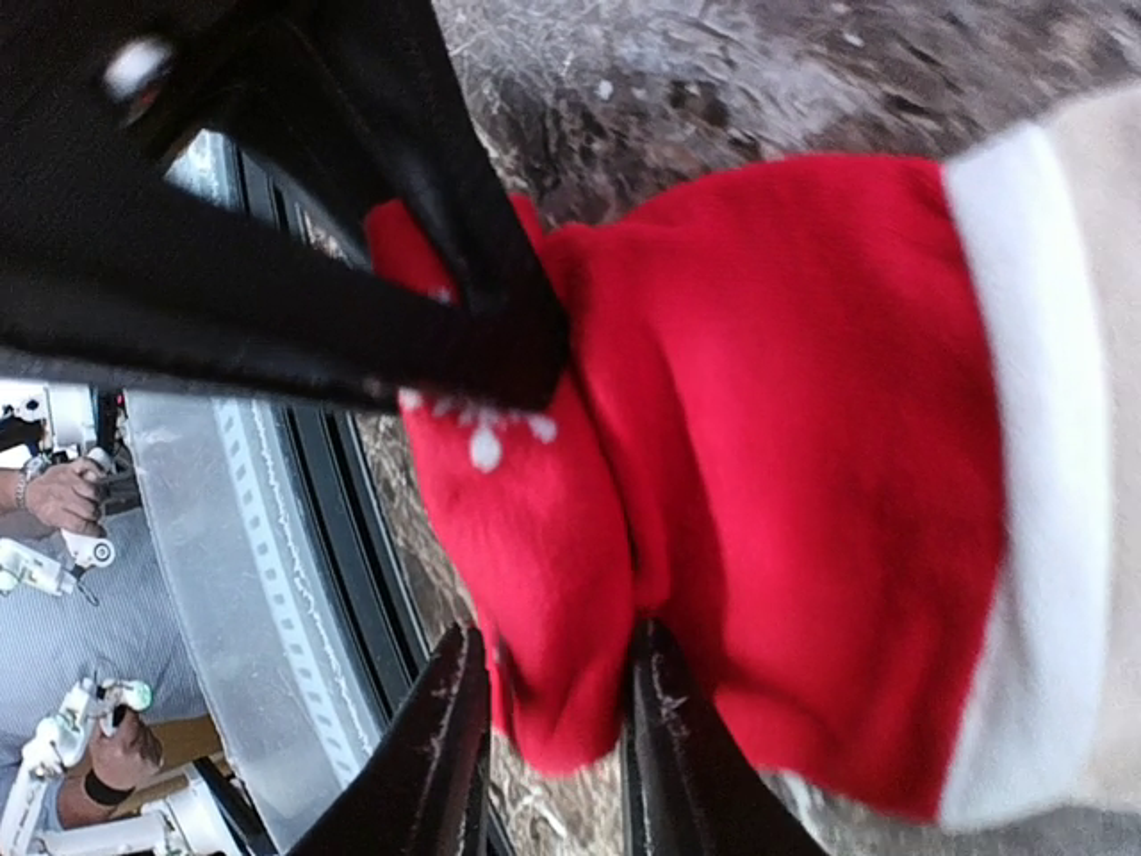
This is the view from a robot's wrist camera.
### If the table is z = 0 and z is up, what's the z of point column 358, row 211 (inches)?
1.4

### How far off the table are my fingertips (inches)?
0.9

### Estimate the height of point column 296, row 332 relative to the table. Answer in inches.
2.1

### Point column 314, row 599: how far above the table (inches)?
0.0

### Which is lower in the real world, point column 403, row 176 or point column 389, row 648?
point column 389, row 648

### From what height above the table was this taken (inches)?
3.0

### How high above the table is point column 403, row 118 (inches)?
1.5

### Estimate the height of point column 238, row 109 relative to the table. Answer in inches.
1.9

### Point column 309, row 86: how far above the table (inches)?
1.7

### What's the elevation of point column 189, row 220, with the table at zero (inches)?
2.5

